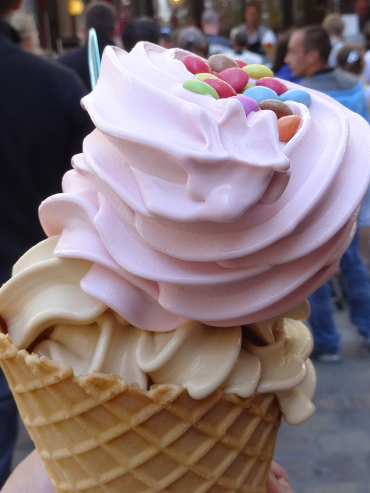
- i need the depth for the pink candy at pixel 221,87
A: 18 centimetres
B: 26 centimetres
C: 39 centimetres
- B
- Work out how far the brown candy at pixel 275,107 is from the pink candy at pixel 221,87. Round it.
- 2 centimetres.
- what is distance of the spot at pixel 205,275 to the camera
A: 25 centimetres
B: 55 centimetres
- A
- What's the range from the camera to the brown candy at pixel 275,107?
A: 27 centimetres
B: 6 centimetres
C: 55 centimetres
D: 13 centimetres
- A
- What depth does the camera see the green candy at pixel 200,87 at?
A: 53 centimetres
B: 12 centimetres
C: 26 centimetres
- C
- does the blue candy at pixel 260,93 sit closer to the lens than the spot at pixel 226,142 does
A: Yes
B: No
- B
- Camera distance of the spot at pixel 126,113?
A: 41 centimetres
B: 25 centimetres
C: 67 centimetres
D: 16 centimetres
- B
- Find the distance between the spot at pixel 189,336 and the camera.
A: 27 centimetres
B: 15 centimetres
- A
